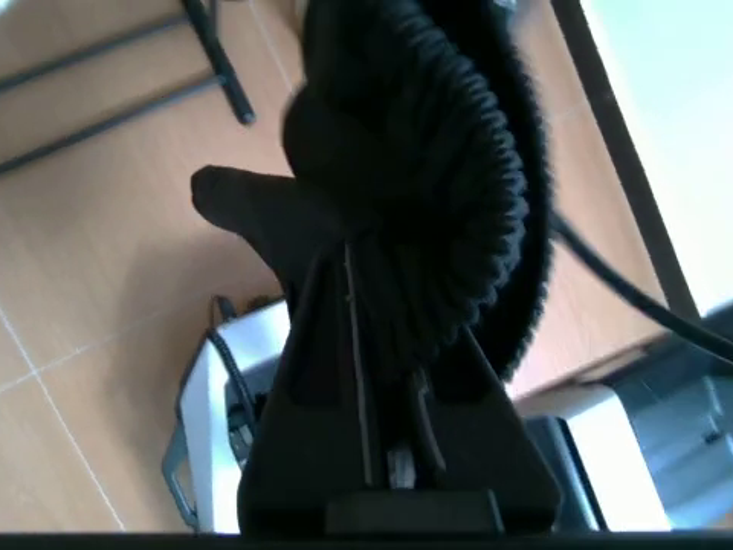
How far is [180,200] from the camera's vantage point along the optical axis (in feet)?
3.855

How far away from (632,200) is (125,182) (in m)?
1.427

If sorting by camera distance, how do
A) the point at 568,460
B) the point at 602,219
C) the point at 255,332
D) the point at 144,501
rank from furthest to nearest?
the point at 602,219 → the point at 144,501 → the point at 255,332 → the point at 568,460

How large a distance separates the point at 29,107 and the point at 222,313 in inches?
26.07

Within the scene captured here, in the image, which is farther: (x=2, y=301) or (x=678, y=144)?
(x=678, y=144)

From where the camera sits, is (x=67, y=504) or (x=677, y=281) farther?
(x=677, y=281)

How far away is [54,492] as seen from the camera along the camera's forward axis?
3.474 ft

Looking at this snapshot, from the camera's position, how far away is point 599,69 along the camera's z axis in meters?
1.472

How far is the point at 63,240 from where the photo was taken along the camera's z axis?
1098mm

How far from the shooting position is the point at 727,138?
127.5cm

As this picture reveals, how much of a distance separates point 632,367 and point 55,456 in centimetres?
116.7

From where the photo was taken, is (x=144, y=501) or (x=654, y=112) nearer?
(x=144, y=501)

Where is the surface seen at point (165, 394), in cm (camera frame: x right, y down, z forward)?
(-47.5, 28.3, 114.7)

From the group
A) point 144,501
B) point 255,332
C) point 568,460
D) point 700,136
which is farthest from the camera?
point 700,136

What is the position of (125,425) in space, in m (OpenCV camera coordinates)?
(-0.558, 0.349, 1.116)

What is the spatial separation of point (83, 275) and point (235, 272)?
34.9 centimetres

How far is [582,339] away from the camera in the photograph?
152.1cm

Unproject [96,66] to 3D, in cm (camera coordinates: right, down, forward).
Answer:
(-63.1, -48.9, 112.0)

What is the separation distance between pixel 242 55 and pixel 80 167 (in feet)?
1.559

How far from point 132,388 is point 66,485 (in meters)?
0.250

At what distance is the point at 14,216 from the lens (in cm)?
106.8

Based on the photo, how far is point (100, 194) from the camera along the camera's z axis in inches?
44.20

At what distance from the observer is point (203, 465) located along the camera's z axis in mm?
925
